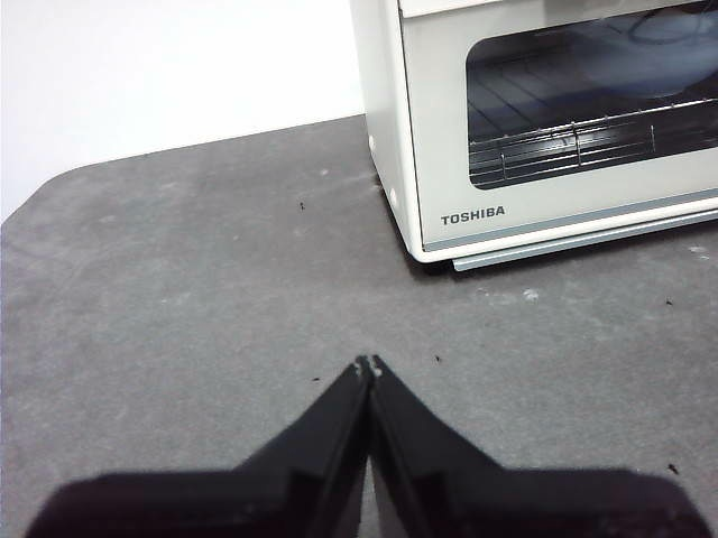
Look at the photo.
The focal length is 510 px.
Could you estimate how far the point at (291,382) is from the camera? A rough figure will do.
About 12 inches.
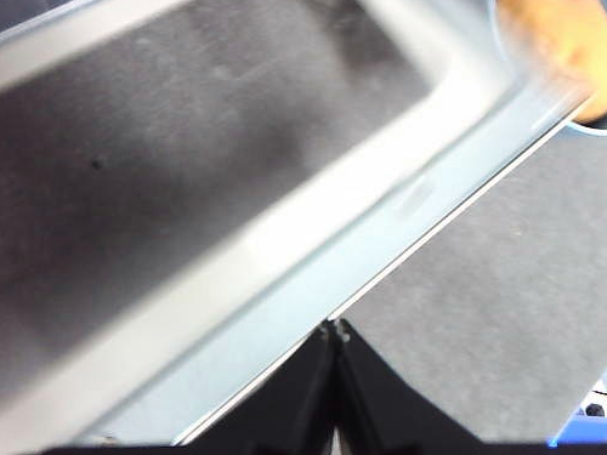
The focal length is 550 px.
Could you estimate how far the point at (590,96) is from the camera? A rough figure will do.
About 11 inches.
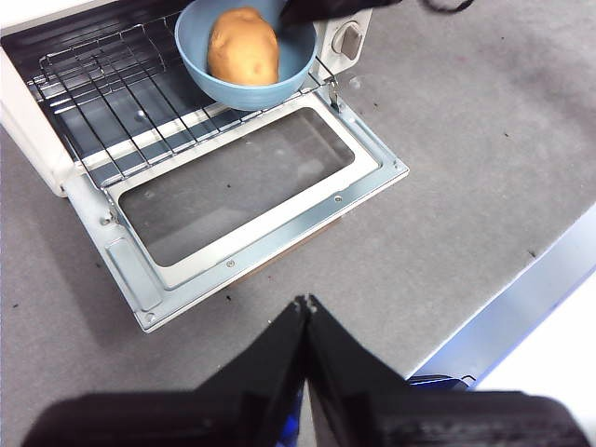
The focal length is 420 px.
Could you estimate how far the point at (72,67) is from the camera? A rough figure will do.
About 18 inches.
